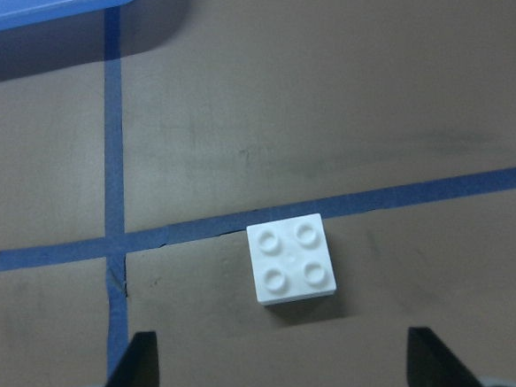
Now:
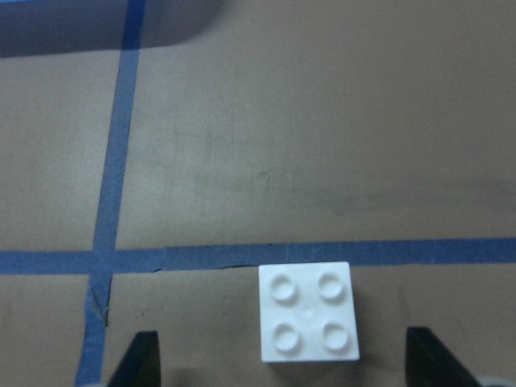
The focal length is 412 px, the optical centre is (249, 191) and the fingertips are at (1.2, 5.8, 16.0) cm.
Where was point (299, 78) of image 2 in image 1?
[264, 65]
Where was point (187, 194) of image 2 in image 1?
[179, 178]
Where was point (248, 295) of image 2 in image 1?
[242, 254]
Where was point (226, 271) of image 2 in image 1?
[221, 237]
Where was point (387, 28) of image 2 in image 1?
[336, 11]
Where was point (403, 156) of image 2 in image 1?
[361, 120]
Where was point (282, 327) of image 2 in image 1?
[271, 272]
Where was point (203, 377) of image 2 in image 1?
[213, 327]
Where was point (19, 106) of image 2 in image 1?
[22, 123]
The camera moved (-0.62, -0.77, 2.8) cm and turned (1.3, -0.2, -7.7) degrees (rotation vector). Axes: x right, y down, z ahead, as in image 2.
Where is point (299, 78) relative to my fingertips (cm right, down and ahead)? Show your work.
Match in image 1: (264, 65)
Lens distortion: small
Without the rotation = (264, 65) rotated by (-1.3, 0.2, 7.7) degrees = (281, 78)
Shift in x = 281 − 299 = -18 px
Pixels from centre = 281 − 249 = 32 px
Depth = (focal length × move right − pixels from centre × move ahead) / shift = (412 × (-0.62) − 32 × 2.8) / (-18) = (-255.44 − 89.6) / (-18) = -345.04 / (-18) = 19.2 cm
Right of the camera = (x − centre x) × depth / focal length = (299 − 249) × 19.2 / 412 = 2.3 cm
Down from the camera = (y − centre y) × depth / focal length = (78 − 191) × 19.2 / 412 = -5.3 cm
From the fingertips = (right, down, depth) − fingertips = (2.3, -5.3, 19.2) − (1.2, 5.8, 16.0) = (1.1, -11.1, 3.2) cm
Would the fingertips close on that exact spot? no
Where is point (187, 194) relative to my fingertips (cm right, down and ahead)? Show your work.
Match in image 1: (179, 178)
Lens distortion: small
Without the rotation = (179, 178) rotated by (-1.3, 0.2, 7.7) degrees = (182, 178)
Shift in y = 178 − 194 = -16 px
Pixels from centre = 178 − 191 = -13 px
Depth = (focal length × move down − pixels from centre × move ahead) / shift = (412 × (-0.77) − (-13) × 2.8) / (-16) = (-317.24 − (-36.4)) / (-16) = -280.84 / (-16) = 17.6 cm
Right of the camera = (x − centre x) × depth / focal length = (187 − 249) × 17.6 / 412 = -2.6 cm
Down from the camera = (y − centre y) × depth / focal length = (194 − 191) × 17.6 / 412 = 0.1 cm
From the fingertips = (right, down, depth) − fingertips = (-2.6, 0.1, 17.6) − (1.2, 5.8, 16.0) = (-3.8, -5.7, 1.6) cm
Would the fingertips close on that exact spot? no
